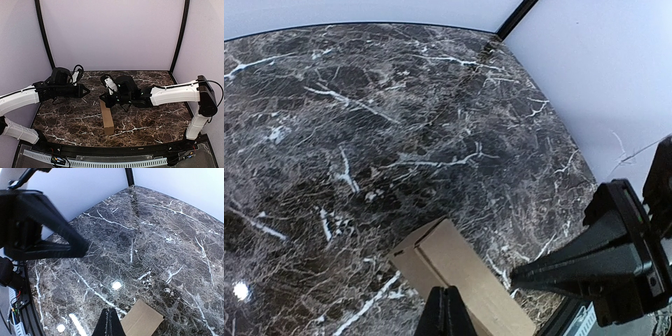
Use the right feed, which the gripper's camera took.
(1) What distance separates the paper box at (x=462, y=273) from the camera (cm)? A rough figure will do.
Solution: approx. 22 centimetres
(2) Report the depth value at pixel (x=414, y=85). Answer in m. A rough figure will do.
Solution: approx. 0.43 metres
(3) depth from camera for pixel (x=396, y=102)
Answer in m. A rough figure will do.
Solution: approx. 0.39 metres
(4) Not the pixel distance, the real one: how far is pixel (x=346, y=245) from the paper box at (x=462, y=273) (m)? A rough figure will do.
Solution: approx. 0.14 metres
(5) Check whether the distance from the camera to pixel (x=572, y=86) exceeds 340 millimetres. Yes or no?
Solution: yes
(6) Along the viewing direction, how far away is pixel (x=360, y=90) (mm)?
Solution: approx. 369 millimetres
